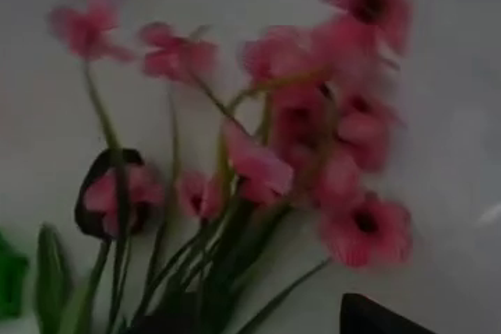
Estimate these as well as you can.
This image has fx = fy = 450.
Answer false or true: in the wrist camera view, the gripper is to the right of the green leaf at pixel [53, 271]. true
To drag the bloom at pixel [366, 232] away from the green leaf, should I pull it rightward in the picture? yes
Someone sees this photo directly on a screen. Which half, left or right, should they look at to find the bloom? right
